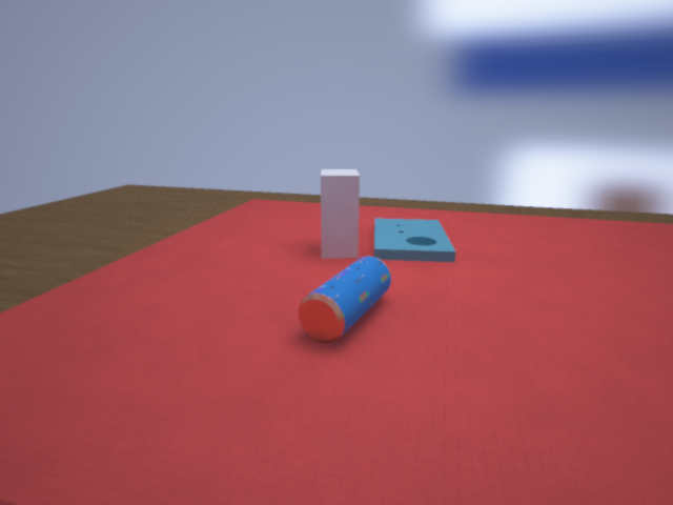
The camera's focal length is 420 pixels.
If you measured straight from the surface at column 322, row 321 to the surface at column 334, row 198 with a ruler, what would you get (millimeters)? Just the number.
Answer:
266
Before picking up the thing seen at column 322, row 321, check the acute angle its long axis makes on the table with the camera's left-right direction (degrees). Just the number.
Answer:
62
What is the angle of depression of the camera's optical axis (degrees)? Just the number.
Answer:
19
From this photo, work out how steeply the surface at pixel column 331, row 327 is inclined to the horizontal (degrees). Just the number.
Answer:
90
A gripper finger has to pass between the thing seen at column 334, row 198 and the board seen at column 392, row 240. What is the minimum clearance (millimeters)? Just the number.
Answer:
25
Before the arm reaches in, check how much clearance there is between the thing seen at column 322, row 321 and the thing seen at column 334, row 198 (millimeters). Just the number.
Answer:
127
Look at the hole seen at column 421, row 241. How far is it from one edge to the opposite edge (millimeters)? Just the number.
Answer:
51
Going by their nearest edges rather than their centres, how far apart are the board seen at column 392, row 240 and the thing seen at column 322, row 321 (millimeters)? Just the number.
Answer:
126
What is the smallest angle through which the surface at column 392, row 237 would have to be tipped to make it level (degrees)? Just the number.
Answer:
0
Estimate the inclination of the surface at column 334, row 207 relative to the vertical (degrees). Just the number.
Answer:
0
